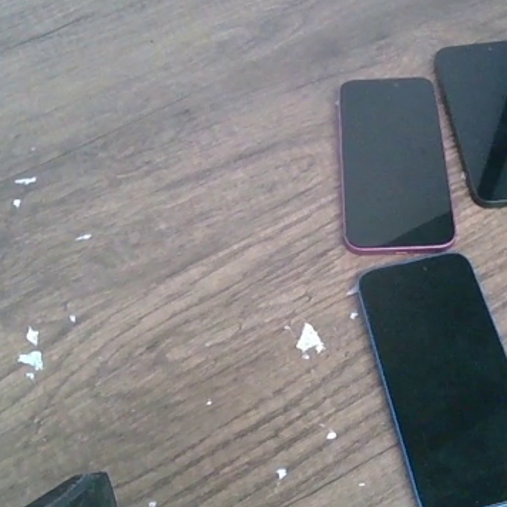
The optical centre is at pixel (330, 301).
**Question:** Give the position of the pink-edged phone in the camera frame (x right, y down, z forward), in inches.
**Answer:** (1.7, -4.0, 15.0)

